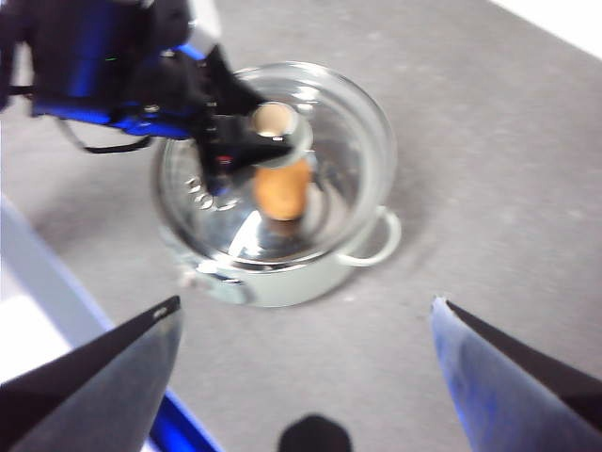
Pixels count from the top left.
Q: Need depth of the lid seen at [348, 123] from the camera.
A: around 46.4 centimetres
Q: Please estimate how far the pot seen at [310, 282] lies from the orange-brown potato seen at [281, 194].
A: around 10.3 centimetres
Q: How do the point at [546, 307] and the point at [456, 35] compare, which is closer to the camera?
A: the point at [546, 307]
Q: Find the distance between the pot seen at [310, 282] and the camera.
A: around 44.3 centimetres
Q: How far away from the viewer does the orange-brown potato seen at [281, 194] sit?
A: around 46.9 centimetres
